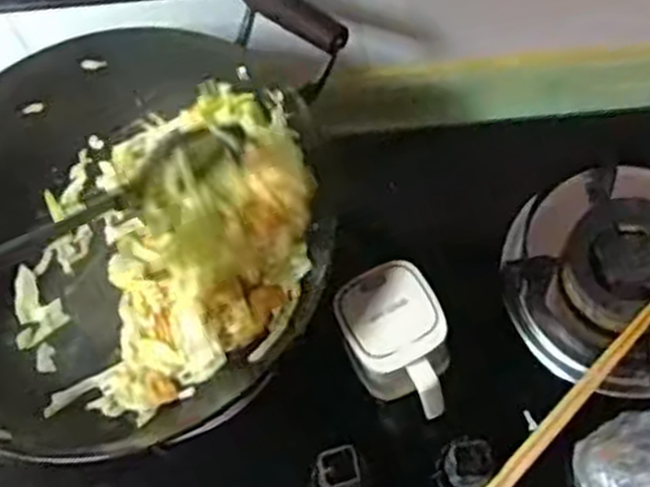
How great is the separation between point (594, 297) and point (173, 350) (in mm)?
358

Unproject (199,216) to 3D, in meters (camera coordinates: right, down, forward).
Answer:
(-0.089, -0.020, 0.622)

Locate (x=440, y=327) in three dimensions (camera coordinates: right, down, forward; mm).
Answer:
(90, 65, 639)

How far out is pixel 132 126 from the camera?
0.756 metres

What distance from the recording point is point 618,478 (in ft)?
2.092

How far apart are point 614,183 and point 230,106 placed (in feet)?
1.133

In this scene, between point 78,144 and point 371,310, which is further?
point 78,144

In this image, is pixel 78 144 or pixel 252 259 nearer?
pixel 252 259

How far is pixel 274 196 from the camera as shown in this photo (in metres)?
0.640

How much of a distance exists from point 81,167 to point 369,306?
11.65 inches

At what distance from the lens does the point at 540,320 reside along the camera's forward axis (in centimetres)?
73.4

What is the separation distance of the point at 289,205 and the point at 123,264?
16.3 centimetres

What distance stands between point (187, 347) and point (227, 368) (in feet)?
0.119

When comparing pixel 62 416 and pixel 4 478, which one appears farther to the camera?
pixel 4 478

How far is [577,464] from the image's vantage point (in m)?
0.654

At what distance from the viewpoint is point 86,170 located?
76.5 cm

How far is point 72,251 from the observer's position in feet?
2.492

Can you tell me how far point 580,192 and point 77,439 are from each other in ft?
1.536

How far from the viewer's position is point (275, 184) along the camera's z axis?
2.090ft

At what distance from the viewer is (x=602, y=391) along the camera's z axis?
0.680 meters

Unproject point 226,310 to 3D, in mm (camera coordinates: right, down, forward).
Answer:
(-76, 53, 678)
